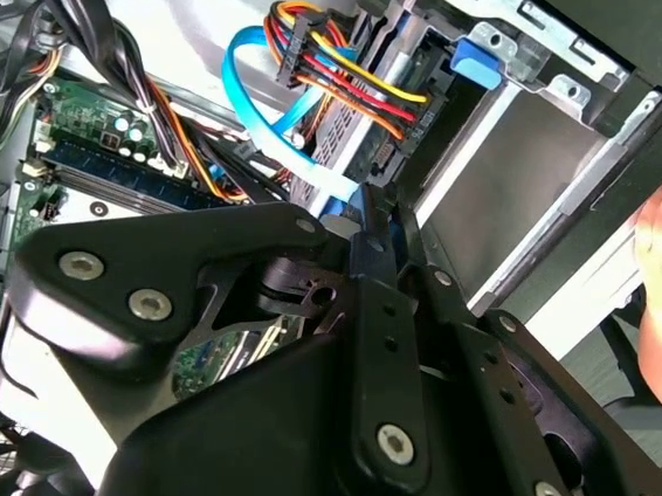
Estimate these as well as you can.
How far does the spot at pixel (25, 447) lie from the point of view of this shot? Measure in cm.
31.8
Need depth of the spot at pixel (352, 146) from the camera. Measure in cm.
17.8
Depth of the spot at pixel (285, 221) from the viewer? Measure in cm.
10.9
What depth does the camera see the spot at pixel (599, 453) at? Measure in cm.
8.7
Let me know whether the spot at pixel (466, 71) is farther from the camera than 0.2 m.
no
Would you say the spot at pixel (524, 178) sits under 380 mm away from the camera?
yes
